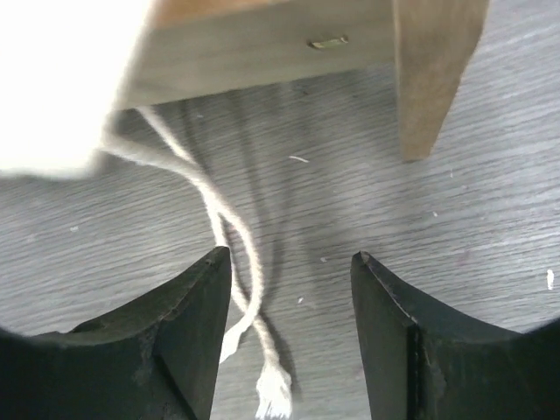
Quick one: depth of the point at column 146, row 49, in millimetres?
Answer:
85 mm.
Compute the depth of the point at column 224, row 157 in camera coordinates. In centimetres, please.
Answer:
Approximately 20.3 cm.
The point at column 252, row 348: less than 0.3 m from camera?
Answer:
Yes
